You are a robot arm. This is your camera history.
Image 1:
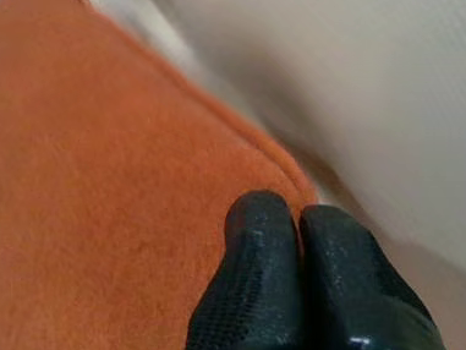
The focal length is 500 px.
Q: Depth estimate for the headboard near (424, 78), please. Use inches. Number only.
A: 5.5
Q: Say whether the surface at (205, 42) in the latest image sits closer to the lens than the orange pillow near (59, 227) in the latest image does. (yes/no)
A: No.
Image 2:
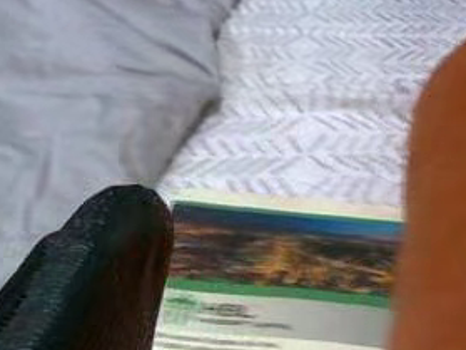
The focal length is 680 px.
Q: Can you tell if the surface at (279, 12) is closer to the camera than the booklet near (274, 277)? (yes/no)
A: No.
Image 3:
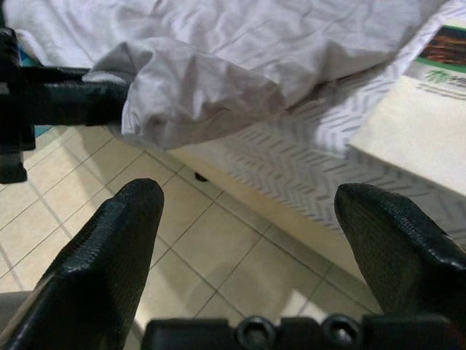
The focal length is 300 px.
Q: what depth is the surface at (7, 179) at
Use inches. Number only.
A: 7.3
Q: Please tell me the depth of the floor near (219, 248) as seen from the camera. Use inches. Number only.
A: 32.1
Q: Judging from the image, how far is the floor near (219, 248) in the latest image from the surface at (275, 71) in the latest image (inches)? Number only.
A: 21.2
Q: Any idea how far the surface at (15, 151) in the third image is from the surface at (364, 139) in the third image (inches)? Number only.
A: 13.3
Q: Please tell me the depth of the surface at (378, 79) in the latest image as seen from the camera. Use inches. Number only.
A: 16.0
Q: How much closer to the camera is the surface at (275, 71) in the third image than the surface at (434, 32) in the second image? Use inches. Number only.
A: 14.4
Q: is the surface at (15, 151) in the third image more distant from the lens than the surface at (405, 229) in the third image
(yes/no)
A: Yes.
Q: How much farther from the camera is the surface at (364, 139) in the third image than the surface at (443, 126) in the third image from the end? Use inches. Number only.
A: 8.4
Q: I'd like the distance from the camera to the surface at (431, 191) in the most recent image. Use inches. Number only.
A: 12.4
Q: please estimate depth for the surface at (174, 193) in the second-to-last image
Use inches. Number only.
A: 22.6
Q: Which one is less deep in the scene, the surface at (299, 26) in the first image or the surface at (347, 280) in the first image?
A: surface at (347, 280) in the first image
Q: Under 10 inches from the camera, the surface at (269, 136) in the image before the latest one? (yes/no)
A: No.
